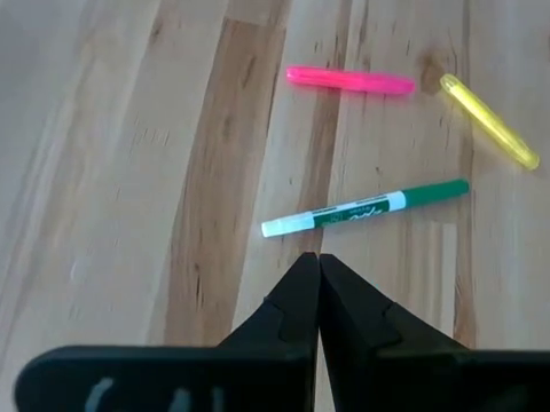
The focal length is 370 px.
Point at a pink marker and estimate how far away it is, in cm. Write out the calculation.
Position in the image: (315, 76)
Endpoints: (286, 74), (414, 87)
Size in pixels = √((414 - 286)² + (87 - 74)²) = 129 px
True size ≈ 8.8 cm
Depth = focal length × true size / size in pixels = 370 × 8.8 / 129 = 25.2 cm
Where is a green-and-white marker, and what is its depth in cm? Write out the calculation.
Position in the image: (430, 193)
Endpoints: (263, 229), (469, 185)
Size in pixels = √((469 - 263)² + (229 - 185)²) = 211 px
True size ≈ 13.7 cm
Depth = focal length × true size / size in pixels = 370 × 13.7 / 211 = 24.0 cm
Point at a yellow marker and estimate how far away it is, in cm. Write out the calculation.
Position in the image: (509, 141)
Endpoints: (444, 75), (535, 167)
Size in pixels = √((535 - 444)² + (167 - 75)²) = 129 px
True size ≈ 8.9 cm
Depth = focal length × true size / size in pixels = 370 × 8.9 / 129 = 25.5 cm
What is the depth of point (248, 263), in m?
0.214
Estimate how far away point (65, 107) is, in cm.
22.0
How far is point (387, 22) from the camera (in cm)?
27.3
